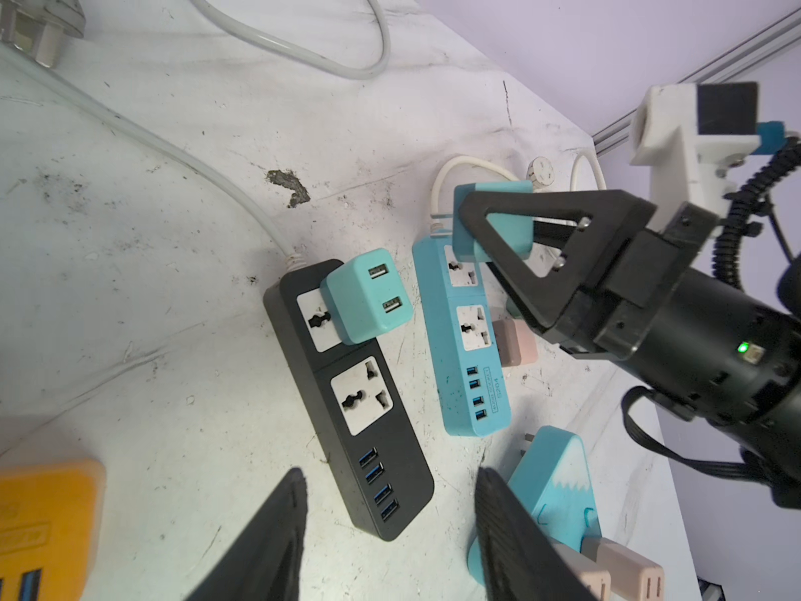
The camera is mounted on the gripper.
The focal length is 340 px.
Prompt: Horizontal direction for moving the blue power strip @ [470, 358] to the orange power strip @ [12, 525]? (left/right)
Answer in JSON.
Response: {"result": "left"}

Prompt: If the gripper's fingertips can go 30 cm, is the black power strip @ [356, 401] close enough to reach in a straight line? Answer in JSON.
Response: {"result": true}

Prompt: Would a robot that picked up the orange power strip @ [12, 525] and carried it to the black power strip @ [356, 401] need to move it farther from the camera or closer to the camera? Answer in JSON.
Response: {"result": "farther"}

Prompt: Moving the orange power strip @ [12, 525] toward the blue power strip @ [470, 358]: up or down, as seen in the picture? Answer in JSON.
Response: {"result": "up"}

